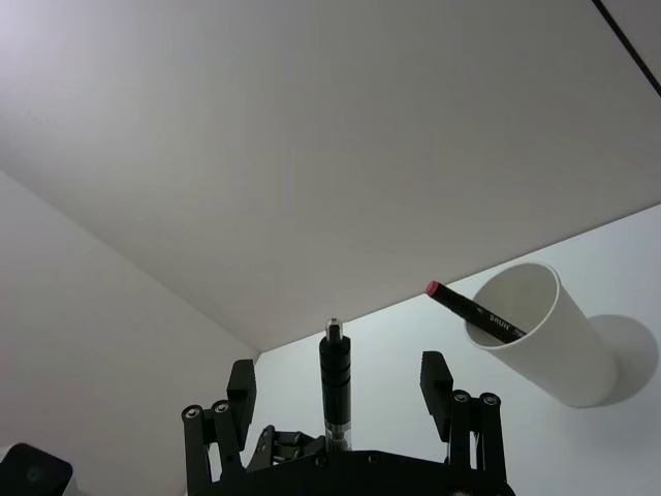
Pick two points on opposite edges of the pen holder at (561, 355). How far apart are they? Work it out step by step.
Actual size ≈ 7.4 cm
Edge pixels: (522, 375), (572, 298)
Size in pixels = √((572 − 522)² + (375 − 298)²) = 92 px
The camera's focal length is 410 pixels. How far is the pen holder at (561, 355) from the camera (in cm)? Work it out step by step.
Depth = focal length × actual size ÷ size in pixels = 410 × 7.4 ÷ 92 = 33.0 cm
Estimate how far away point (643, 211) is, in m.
0.435
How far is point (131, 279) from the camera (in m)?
0.934
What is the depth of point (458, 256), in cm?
58.6
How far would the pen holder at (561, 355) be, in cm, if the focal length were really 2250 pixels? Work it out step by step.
Depth = focal length × actual size ÷ size in pixels = 2250 × 7.4 ÷ 92 = 181.0 cm
